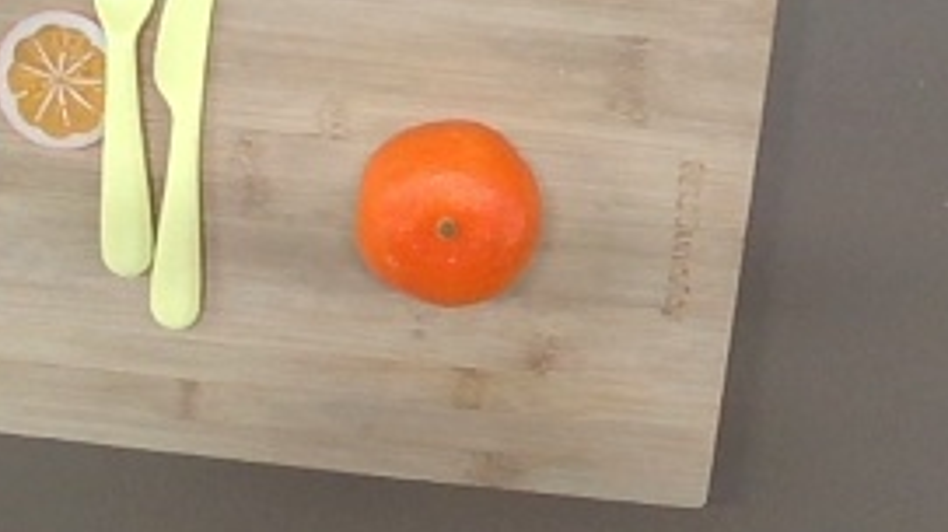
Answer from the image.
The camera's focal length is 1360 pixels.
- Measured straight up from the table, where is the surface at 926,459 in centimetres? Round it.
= 0
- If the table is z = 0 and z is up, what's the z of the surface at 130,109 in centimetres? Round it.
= 2
